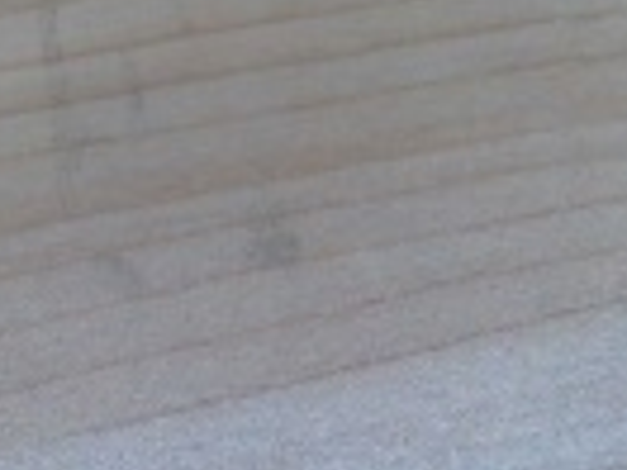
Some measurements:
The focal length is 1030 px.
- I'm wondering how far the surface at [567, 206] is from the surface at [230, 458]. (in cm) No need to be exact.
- I'd say 5 centimeters.
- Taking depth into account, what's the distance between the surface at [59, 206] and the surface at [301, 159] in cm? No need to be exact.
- roughly 3 centimeters
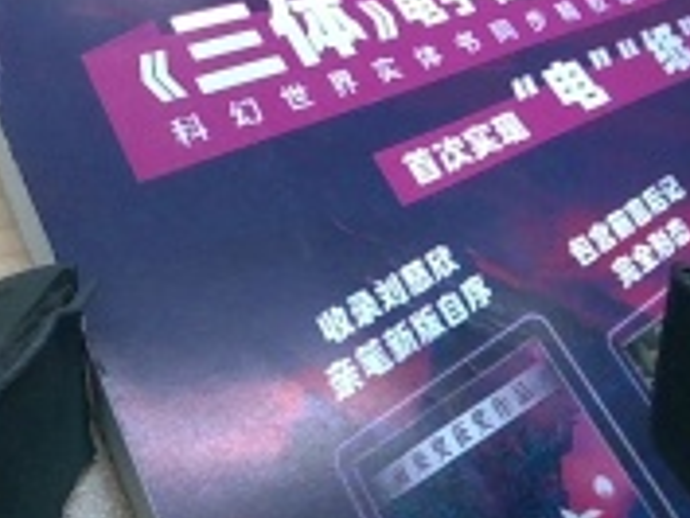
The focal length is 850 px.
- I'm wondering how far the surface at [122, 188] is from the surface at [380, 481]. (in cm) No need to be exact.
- I'd say 5 centimeters.
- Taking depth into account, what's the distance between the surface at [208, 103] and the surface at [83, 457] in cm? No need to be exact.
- roughly 6 centimeters
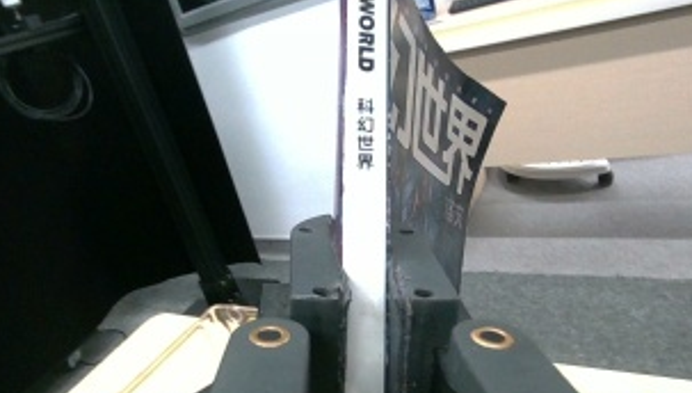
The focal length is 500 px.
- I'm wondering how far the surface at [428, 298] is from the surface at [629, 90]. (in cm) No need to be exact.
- I'd say 135 centimeters.
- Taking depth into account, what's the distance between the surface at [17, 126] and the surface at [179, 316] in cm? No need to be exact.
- roughly 104 centimeters
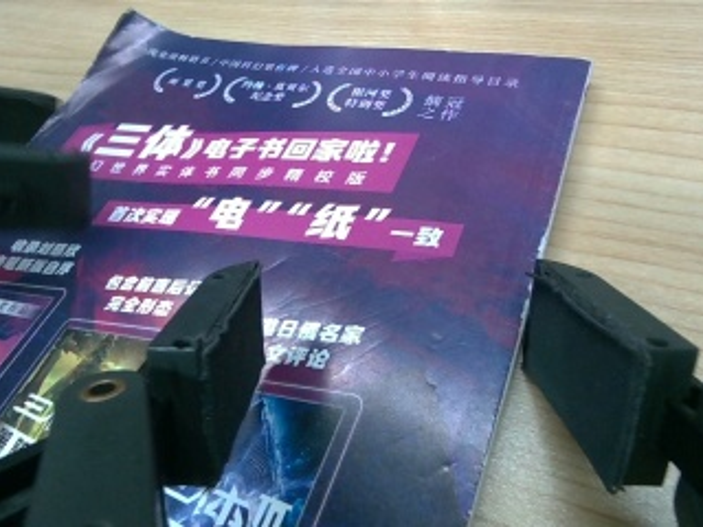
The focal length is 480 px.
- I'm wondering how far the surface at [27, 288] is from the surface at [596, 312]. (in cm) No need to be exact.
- I'd say 15 centimeters.
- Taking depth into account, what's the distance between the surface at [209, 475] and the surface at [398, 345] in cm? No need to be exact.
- roughly 4 centimeters
